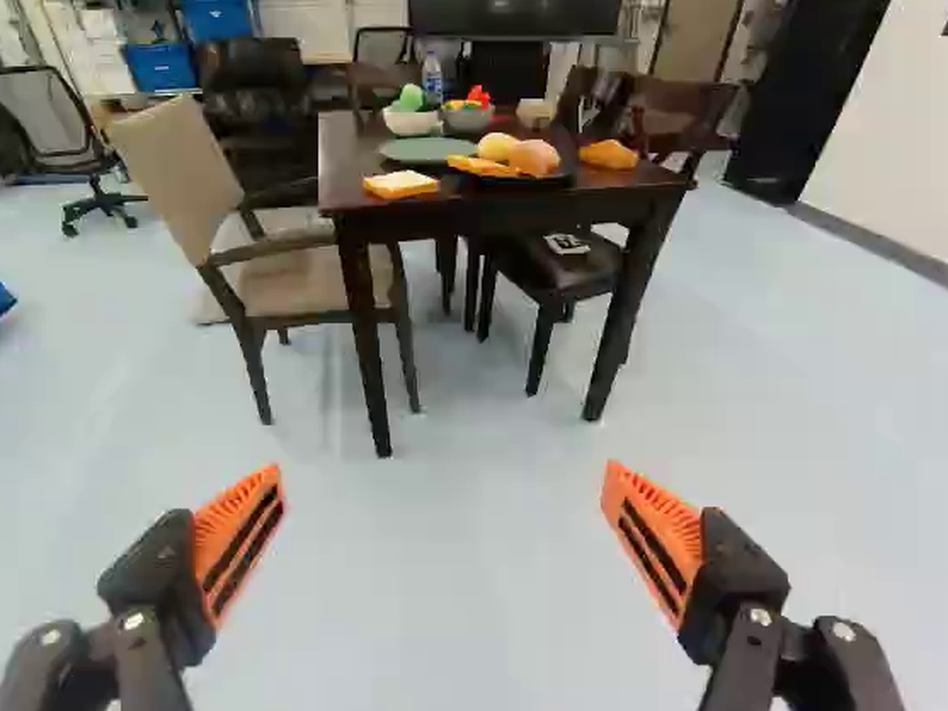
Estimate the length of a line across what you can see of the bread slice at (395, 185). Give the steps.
Real size ≈ 14.2 cm
Opposite edges: (365, 189), (438, 180)
Apparent size = √((438 − 365)² + (189 − 180)²) = 74 px
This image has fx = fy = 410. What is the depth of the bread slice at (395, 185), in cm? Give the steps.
Distance = focal length × real size / apparent size = 410 × 14.2 / 74 = 78.7 cm
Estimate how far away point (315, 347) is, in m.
1.618
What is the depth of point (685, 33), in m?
4.185
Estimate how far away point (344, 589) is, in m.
0.930
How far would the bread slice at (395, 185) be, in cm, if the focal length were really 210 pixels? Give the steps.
Distance = focal length × real size / apparent size = 210 × 14.2 / 74 = 40.3 cm
